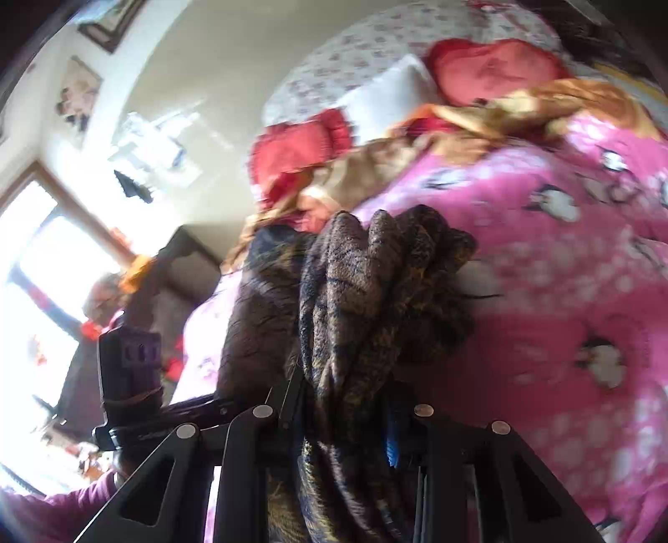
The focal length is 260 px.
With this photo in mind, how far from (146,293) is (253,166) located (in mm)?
1149

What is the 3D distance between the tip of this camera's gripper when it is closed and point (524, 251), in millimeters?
166

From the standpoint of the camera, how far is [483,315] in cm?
16.2

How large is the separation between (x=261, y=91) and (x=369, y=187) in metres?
1.030

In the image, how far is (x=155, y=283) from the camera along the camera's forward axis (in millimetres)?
1420

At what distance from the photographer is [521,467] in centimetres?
4.7

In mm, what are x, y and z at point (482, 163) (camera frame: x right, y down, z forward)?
(152, -138, 212)

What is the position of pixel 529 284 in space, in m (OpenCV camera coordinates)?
(0.145, -0.008, 0.154)

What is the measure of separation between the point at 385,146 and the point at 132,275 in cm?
172.7

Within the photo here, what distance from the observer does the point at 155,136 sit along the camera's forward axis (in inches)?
40.98

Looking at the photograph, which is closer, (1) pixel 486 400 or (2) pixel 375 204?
(1) pixel 486 400

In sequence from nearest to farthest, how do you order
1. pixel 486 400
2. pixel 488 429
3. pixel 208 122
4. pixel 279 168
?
pixel 488 429, pixel 486 400, pixel 279 168, pixel 208 122

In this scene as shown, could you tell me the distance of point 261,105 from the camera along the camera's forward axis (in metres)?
0.923

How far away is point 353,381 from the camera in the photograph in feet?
0.298

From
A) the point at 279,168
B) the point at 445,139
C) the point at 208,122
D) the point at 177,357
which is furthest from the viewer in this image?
the point at 177,357

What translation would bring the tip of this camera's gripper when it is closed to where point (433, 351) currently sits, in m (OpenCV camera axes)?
(0.055, -0.005, 0.010)

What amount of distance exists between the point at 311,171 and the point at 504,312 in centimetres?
38.0

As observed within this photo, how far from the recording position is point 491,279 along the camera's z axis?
16.9 cm

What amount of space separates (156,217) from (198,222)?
1.359ft

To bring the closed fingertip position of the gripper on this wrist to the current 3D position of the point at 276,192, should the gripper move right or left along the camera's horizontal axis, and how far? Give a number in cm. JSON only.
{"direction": "left", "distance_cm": 10.4}

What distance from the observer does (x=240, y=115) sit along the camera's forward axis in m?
0.970

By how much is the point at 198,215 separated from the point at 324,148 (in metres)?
1.286

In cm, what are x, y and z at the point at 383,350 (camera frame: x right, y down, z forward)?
(1.8, 2.1, 9.6)

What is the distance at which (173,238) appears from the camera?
61.16 inches

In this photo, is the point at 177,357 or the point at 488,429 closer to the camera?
the point at 488,429

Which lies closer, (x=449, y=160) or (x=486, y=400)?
(x=486, y=400)

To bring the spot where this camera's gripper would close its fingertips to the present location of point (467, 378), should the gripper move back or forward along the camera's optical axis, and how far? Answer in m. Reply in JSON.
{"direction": "forward", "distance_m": 0.023}
